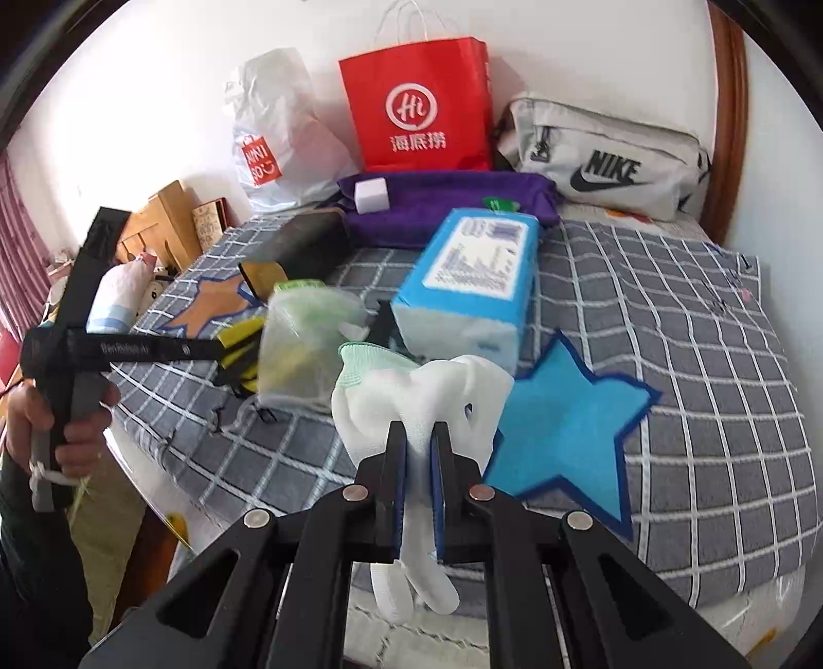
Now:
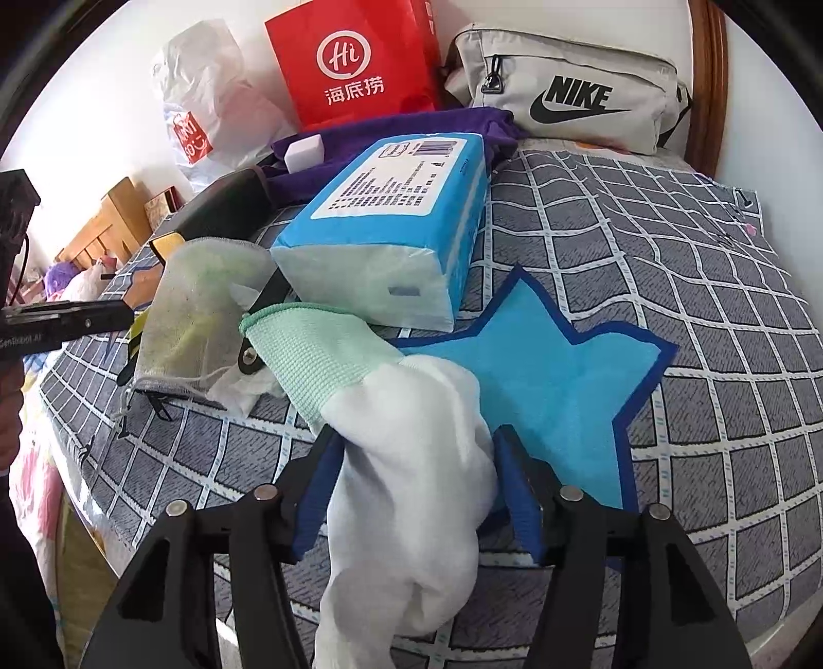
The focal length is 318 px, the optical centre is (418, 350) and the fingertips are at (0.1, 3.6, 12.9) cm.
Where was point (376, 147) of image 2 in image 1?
[456, 221]
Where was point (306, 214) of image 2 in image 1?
[417, 280]
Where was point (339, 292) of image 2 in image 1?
[443, 344]
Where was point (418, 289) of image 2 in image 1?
[499, 347]
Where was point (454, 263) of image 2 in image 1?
[521, 330]
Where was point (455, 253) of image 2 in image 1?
[522, 322]
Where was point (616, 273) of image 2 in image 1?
[626, 339]
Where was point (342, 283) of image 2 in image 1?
[446, 338]
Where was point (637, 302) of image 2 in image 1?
[638, 361]
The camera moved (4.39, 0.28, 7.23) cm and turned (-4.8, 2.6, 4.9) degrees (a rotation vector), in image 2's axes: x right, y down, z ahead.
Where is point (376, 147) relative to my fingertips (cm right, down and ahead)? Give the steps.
In image 1: (456, 221)
Lens distortion: too large to triangulate
Depth by eye ≈ 20.3 cm
Right of the camera ≈ -3.2 cm
Down from the camera ≈ -15.3 cm
From the fingertips = (right, down, depth) − fingertips = (-3.2, -15.3, 20.3) − (0.1, 3.6, 12.9) = (-3.3, -18.9, 7.4) cm
Is that point where the fingertips would close? no
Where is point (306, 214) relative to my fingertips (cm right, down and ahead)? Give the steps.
In image 1: (417, 280)
Lens distortion: too large to triangulate
Depth by eye ≈ 15.0 cm
Right of the camera ≈ -6.0 cm
Down from the camera ≈ -7.2 cm
From the fingertips = (right, down, depth) − fingertips = (-6.0, -7.2, 15.0) − (0.1, 3.6, 12.9) = (-6.1, -10.8, 2.1) cm
Is that point where the fingertips would close? no
